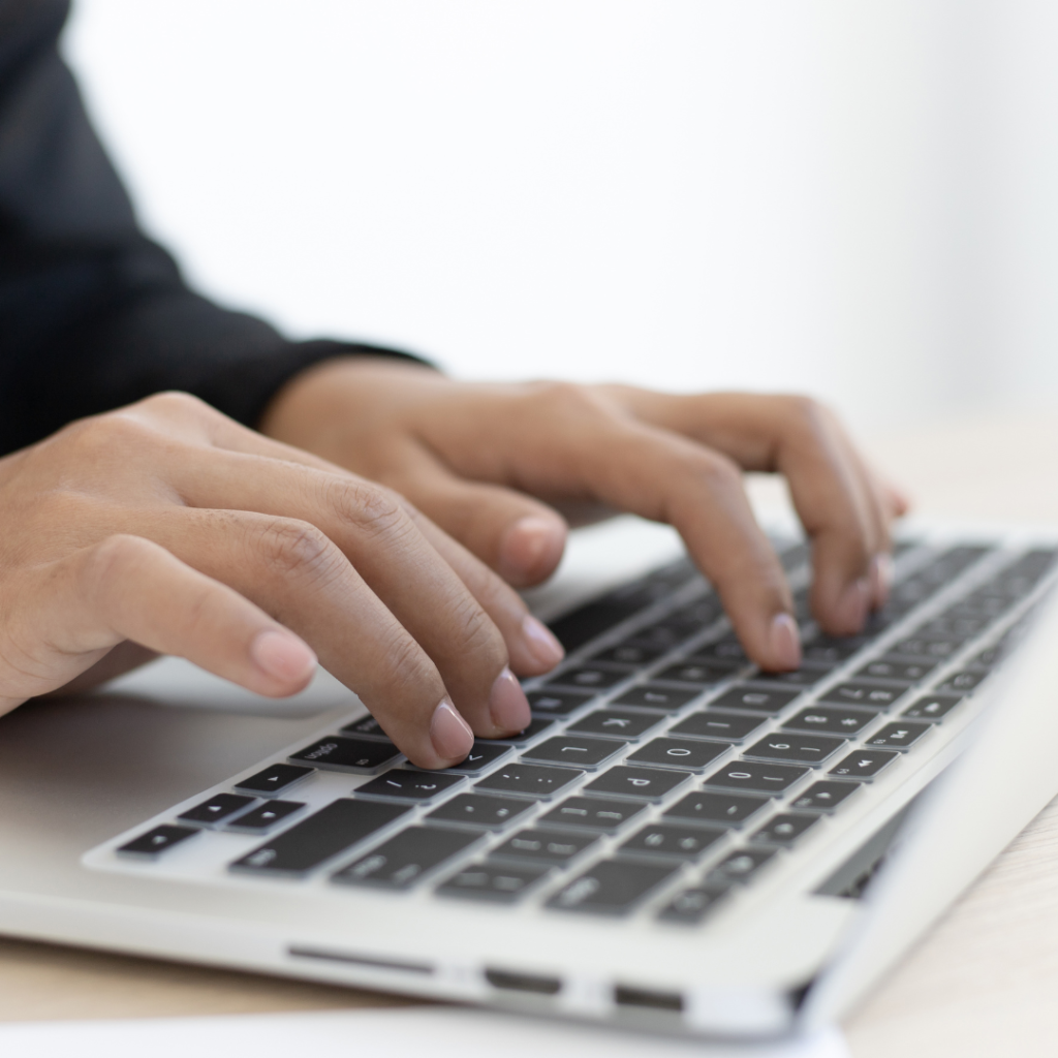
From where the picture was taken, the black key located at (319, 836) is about 36.6 cm away.
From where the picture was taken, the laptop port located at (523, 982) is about 32.1 cm away.
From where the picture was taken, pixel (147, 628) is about 38.0 cm away.
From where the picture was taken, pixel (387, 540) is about 42.3 cm away.
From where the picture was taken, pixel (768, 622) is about 49.2 cm away.
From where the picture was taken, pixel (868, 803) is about 37.7 cm away.
